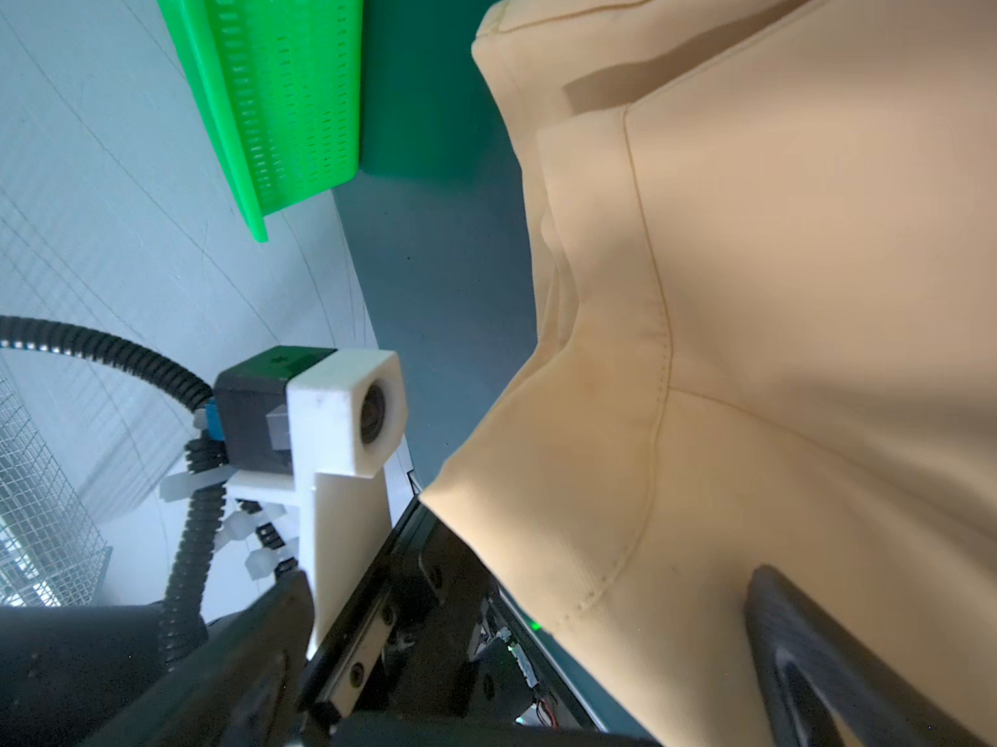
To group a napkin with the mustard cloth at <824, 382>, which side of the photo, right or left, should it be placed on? Right.
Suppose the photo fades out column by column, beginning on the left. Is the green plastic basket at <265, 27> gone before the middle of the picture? Yes.
